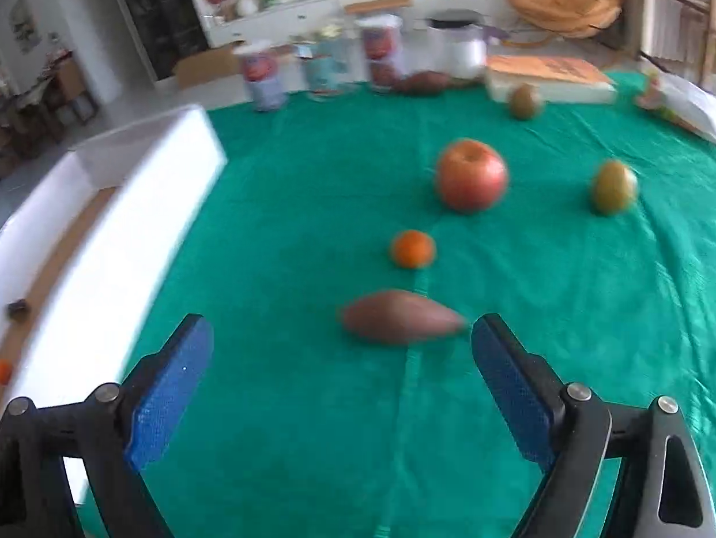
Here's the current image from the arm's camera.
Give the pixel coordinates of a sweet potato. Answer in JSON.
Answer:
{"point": [402, 316]}
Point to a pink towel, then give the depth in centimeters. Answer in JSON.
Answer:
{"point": null, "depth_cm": null}
